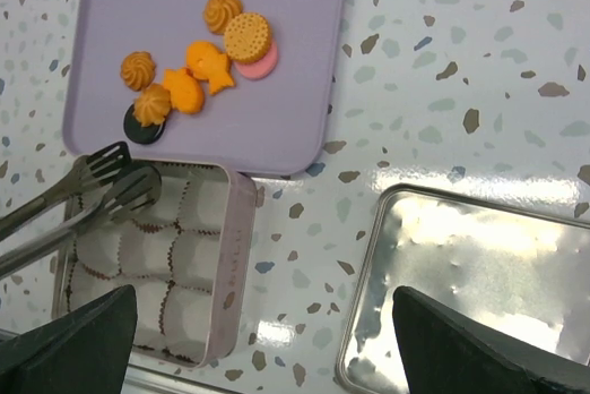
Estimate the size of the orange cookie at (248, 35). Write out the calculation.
Actual span ≈ 4.8 cm
Opposite edges: (248, 13), (248, 62)
Span in the image = 62 - 13 = 49 px
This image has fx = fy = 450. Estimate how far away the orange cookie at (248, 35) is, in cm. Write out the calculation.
Depth = focal length × actual span / span in the image = 450 × 4.8 / 49 = 44.1 cm
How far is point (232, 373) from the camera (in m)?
0.431
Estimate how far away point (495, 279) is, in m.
0.352
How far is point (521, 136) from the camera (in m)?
0.350
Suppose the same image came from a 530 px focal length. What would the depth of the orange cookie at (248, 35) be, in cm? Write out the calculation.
Depth = focal length × actual span / span in the image = 530 × 4.8 / 49 = 51.9 cm
